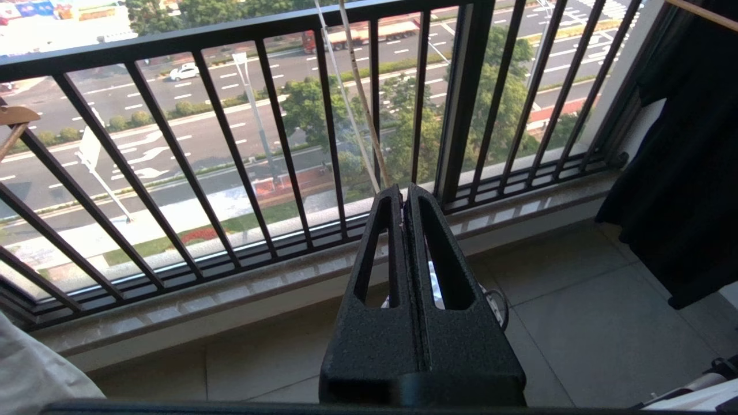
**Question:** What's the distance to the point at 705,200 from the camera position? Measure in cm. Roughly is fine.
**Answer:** About 84 centimeters.

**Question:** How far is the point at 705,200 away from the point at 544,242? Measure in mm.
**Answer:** 805 millimeters or so.

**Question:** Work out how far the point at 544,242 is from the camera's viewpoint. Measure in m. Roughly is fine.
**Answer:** It's 1.63 meters away.

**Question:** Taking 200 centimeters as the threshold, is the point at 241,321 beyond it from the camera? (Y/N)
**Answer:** N

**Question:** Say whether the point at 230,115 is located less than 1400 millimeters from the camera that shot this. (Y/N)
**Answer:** Y

